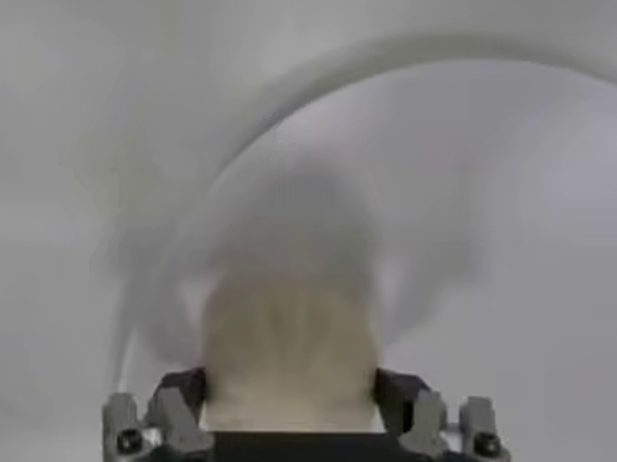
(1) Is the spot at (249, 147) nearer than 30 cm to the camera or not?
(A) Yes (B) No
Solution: A
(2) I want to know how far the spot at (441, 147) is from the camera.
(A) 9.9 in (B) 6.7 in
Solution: A
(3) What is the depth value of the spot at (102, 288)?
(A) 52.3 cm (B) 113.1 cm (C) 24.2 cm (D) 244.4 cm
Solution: C
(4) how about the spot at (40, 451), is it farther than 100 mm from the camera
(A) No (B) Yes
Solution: B
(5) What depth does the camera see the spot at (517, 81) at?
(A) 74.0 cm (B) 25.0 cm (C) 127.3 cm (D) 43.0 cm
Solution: B
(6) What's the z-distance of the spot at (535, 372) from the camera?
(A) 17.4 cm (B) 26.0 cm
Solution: B
